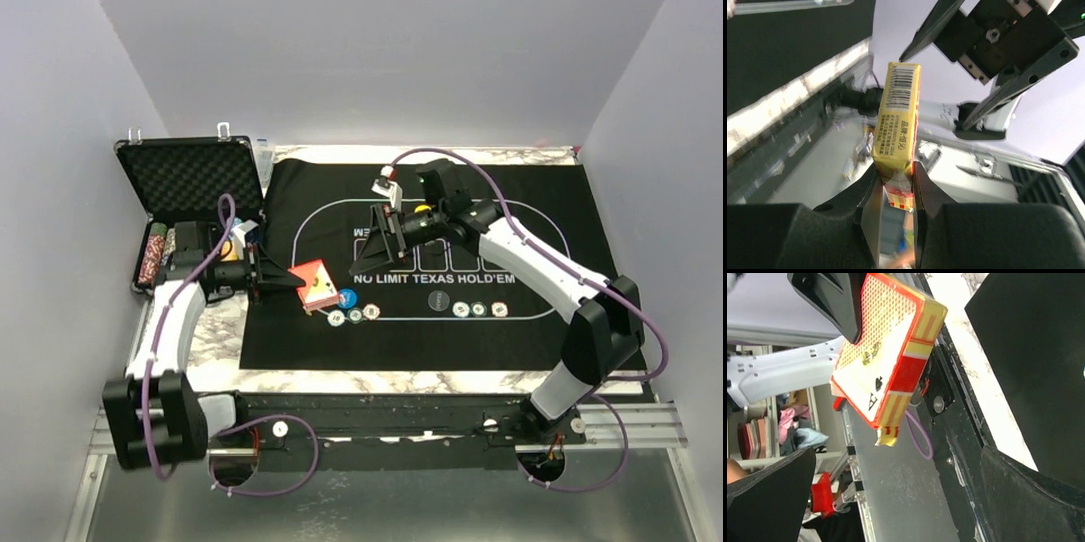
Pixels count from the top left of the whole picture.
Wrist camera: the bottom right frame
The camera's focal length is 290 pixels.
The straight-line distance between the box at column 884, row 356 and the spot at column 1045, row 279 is 26.3 centimetres.
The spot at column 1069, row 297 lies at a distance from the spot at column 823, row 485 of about 100.8 centimetres.
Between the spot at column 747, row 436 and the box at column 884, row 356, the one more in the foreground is the box at column 884, row 356.
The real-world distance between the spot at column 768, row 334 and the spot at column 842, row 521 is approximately 72.4 centimetres.
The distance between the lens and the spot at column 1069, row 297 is 30.9 centimetres.
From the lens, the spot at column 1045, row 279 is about 33.3 centimetres away.
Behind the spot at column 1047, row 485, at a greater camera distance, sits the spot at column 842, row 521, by 98.9 centimetres.
